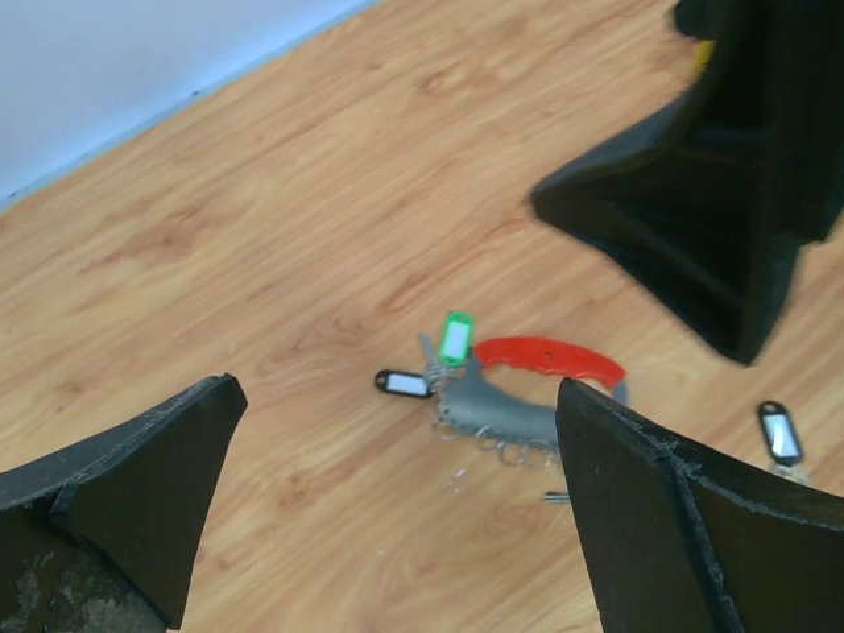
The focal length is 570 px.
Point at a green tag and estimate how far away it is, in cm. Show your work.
Position in the image: (458, 326)
Edge pixels: (452, 366), (462, 311)
Apparent span = √((462 - 452)² + (366 - 311)²) = 56 px
Actual span ≈ 4.8 cm
Distance from the camera = focal length · actual span / apparent span = 570 · 4.8 / 56 = 48.9 cm
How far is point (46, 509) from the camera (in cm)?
7.1
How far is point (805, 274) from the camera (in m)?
0.458
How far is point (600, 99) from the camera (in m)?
0.562
